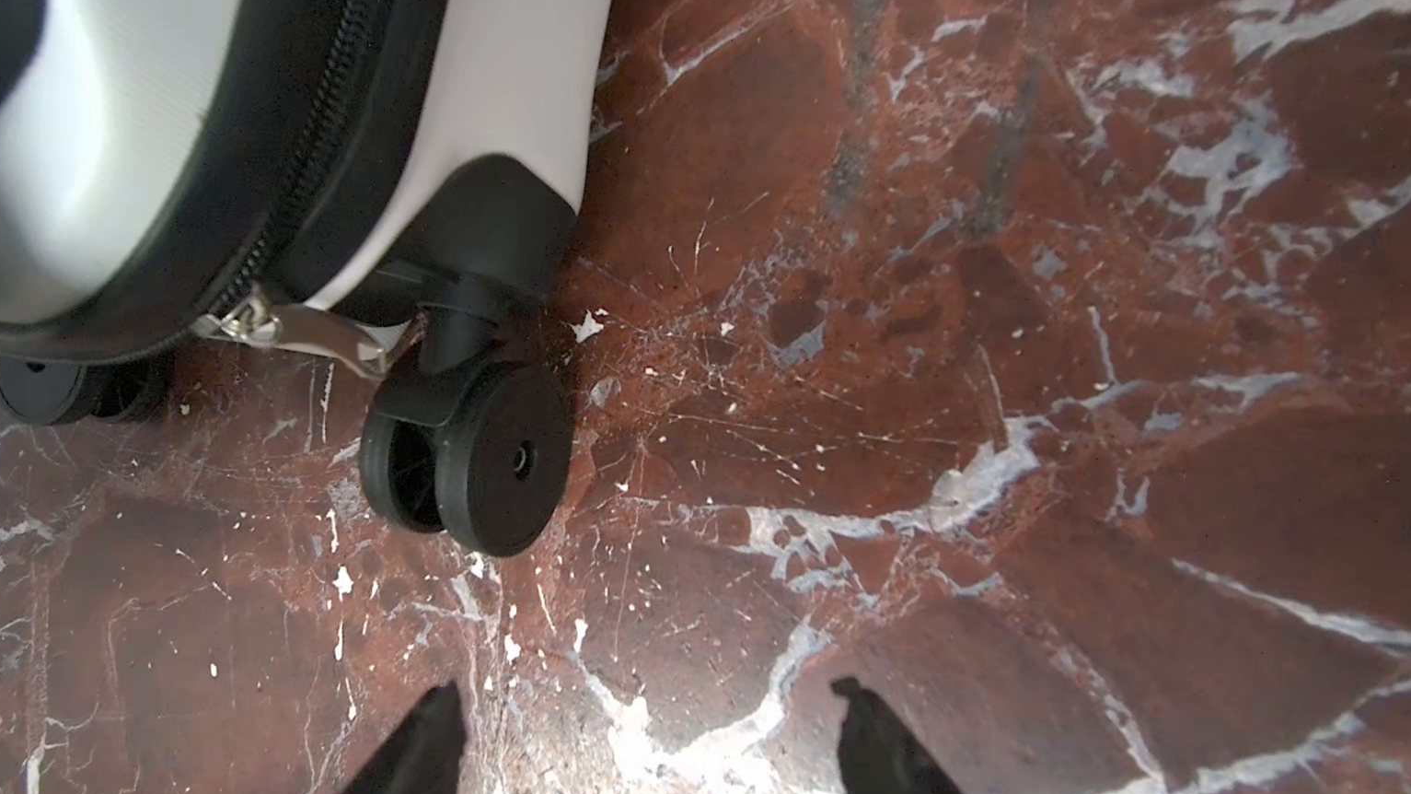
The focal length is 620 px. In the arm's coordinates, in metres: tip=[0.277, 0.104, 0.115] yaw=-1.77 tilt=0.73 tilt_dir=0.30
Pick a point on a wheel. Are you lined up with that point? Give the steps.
Wheel: pixel (507, 435)
Spot straight below the gripper: (770, 588)
Gap right in the image ≈ -0.068 m
Gap up in the image ≈ 0.043 m
Image right, in the arm's axes = (cos(yaw), sin(yaw)) = (cos(-1.77), sin(-1.77)) = (-0.198, -0.980)
Image up, in the arm's axes = (-sin(yaw), cos(yaw)) = (0.980, -0.198)
Move = gap right * image right + gap up * image up = -0.068 * (-0.198, -0.980) + 0.043 * (0.980, -0.198) = (0.056, 0.058) m
Goal = tip + move = (0.277, 0.104) + (0.056, 0.058) = (0.333, 0.162) m
Length of the move = sqrt(0.056^2 + 0.058^2) = 0.081 m
Lined up (within 0.02 m)? 0.081 >= 0.02, so no
